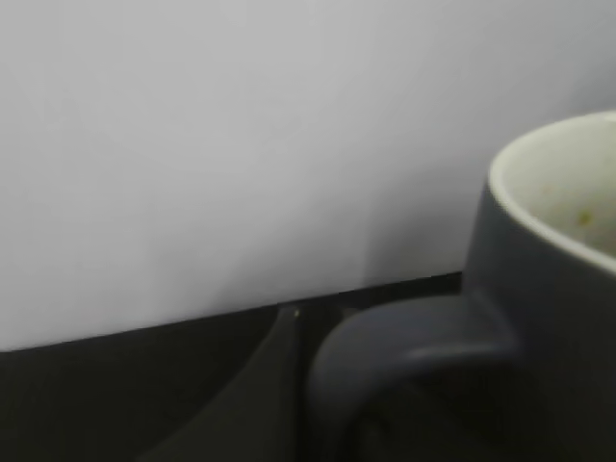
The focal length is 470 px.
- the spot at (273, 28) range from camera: 156 mm
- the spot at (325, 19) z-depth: 157 mm
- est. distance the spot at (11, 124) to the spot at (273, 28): 93 mm
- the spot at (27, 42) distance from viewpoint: 148 mm
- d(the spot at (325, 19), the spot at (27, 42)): 94 mm
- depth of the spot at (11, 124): 159 mm
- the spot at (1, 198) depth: 172 mm
